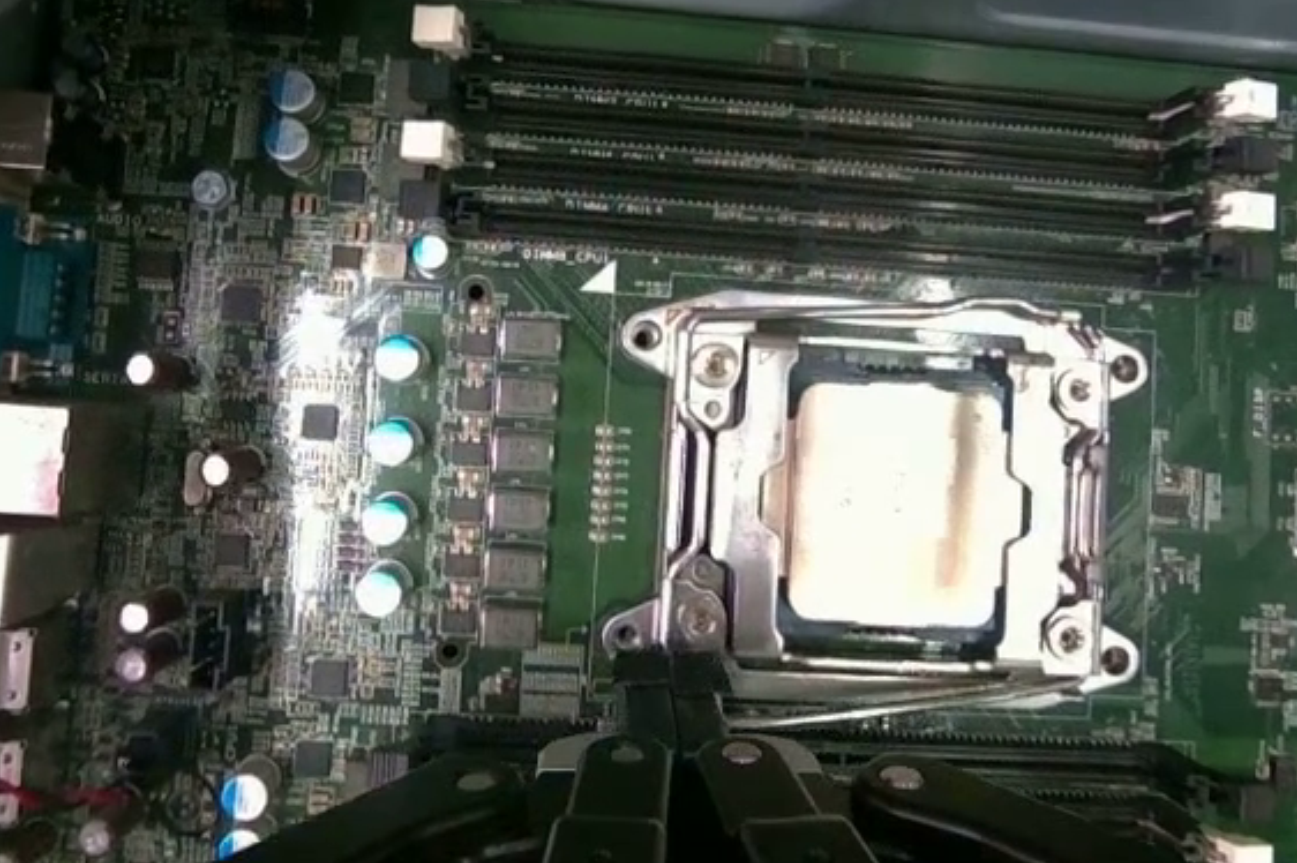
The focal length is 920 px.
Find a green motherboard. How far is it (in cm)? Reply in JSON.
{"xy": [275, 268], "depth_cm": 17.1}
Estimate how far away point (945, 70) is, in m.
0.180
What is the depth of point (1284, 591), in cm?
18.0
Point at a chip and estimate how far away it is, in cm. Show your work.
Position in the image: (527, 338)
Edge pixels: (499, 339), (561, 339)
Span in the image = 561 - 499 = 62 px
Actual span ≈ 1.1 cm
Depth = focal length * actual span / span in the image = 920 * 1.1 / 62 = 16.3 cm
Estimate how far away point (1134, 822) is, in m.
0.170
